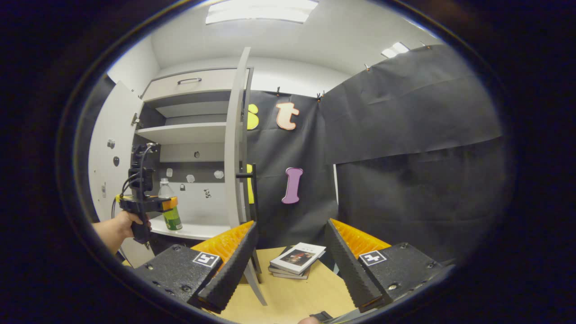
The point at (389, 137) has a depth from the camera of 60.0 cm.
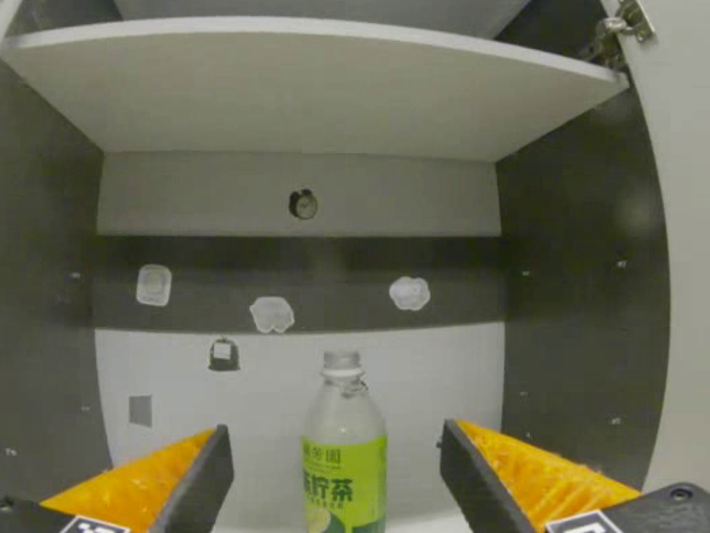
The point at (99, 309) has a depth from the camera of 40.8 cm.
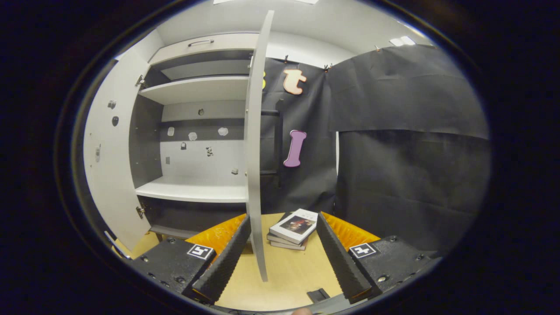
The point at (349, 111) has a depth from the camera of 81.5 cm.
